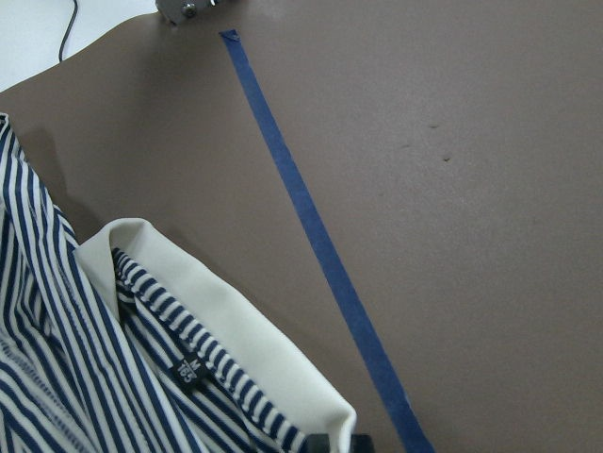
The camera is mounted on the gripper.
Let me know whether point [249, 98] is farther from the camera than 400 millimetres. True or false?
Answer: false
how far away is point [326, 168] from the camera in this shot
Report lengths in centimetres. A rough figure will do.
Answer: It's about 23 centimetres away.
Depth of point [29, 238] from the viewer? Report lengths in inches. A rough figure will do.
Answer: 9 inches, roughly.
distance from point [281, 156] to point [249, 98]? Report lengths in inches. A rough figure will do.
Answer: About 2 inches, straight-line.
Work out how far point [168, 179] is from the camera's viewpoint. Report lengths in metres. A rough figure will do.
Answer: 0.25 metres.
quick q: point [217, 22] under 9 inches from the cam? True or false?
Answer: false
